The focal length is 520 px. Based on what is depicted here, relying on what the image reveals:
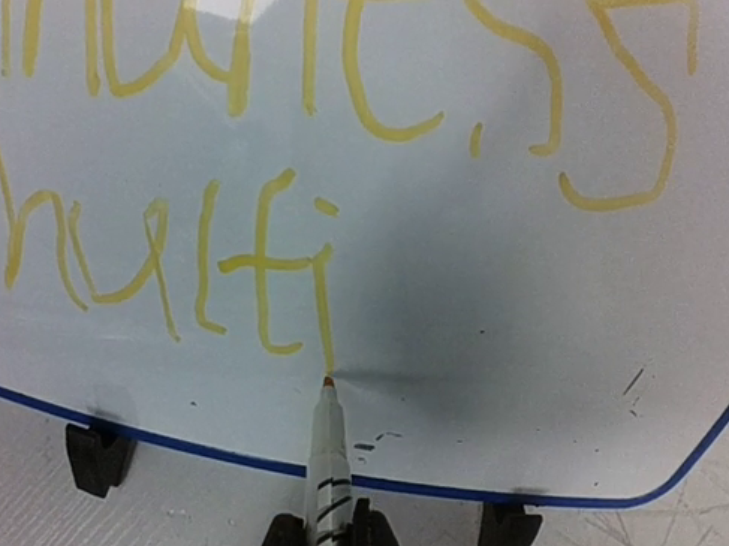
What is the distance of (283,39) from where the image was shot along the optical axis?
98mm

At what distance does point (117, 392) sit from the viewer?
156mm

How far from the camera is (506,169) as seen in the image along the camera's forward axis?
0.110 m

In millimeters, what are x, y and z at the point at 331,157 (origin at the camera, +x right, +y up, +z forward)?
(-7, 25, 111)

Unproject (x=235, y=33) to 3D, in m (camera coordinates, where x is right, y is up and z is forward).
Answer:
(-0.026, 0.050, 0.097)

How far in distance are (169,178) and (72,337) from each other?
70 mm

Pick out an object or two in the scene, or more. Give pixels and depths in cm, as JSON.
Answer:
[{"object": "white marker", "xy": [330, 462], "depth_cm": 10.7}]

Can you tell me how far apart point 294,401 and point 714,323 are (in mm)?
129

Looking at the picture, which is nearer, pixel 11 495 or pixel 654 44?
pixel 654 44

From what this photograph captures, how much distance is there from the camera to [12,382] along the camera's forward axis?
0.522 feet

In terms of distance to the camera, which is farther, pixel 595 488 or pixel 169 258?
pixel 595 488

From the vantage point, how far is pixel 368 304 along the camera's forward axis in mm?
131

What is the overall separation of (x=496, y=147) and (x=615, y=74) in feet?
0.104

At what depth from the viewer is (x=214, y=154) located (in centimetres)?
11.2

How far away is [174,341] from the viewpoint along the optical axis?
0.142m

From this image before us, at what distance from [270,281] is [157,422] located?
7.6 centimetres

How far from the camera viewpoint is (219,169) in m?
0.114
